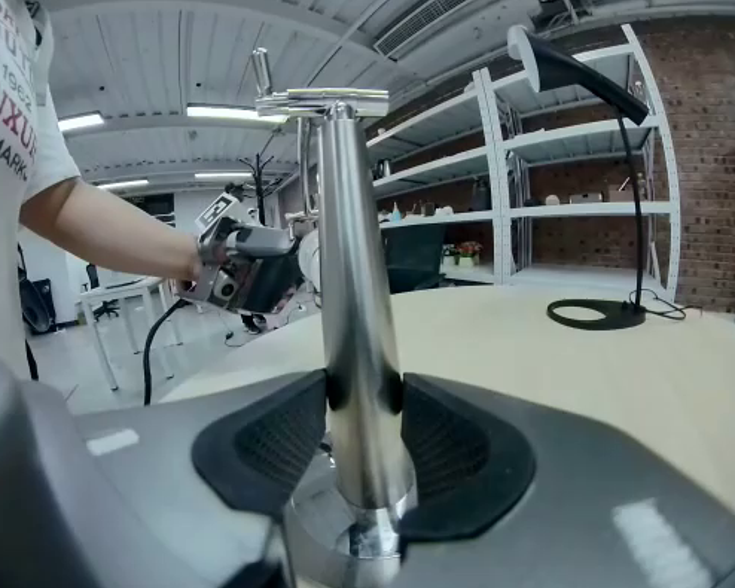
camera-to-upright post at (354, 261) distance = 10 cm
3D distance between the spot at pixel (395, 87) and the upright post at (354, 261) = 311 cm
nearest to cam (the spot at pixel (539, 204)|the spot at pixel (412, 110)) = The spot at pixel (539, 204)
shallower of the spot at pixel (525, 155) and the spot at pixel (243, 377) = The spot at pixel (243, 377)
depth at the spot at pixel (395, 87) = 202 cm
